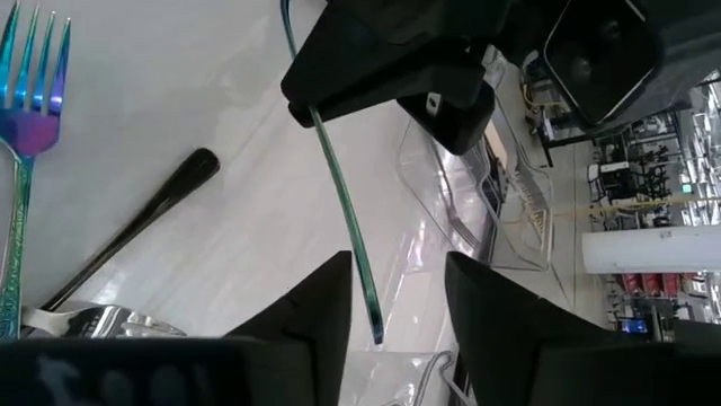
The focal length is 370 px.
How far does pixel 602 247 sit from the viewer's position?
9.193 feet

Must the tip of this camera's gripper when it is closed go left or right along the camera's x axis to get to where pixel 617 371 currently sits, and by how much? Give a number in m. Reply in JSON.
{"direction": "right", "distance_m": 0.019}

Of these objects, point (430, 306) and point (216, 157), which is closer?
point (216, 157)

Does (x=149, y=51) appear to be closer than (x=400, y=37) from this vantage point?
No

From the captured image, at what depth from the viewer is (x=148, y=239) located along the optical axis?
208 millimetres

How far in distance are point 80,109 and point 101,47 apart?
4.0 centimetres

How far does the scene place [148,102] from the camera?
218 mm

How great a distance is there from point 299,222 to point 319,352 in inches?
9.49

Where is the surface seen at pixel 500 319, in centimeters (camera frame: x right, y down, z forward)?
(2.6, 2.2, 7.1)

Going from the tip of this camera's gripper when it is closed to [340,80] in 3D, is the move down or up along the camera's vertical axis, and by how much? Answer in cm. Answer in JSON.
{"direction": "up", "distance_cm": 5.9}

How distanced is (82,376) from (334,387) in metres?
0.055

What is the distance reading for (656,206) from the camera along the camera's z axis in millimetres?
2988

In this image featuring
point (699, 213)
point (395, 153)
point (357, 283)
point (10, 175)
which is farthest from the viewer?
point (699, 213)

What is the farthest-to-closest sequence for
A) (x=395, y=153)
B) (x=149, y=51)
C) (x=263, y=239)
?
(x=395, y=153)
(x=263, y=239)
(x=149, y=51)

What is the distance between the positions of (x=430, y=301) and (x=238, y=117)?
314mm

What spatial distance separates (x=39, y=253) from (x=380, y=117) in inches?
12.88

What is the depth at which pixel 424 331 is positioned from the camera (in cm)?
43.2

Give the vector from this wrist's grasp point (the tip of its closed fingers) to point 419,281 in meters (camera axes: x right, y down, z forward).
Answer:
(0.055, 0.072, 0.328)

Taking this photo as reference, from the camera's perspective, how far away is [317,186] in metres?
0.323

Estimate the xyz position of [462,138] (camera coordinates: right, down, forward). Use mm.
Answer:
(49, -34, 183)

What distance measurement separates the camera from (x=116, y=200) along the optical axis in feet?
0.648

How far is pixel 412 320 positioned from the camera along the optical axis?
415 millimetres

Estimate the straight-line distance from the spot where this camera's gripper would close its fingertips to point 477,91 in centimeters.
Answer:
8.0

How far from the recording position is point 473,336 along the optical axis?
8.4 cm

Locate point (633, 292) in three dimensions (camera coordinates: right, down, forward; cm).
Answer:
(227.0, 73.6, 305.4)

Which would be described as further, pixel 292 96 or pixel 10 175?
pixel 10 175

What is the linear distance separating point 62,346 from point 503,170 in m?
0.720
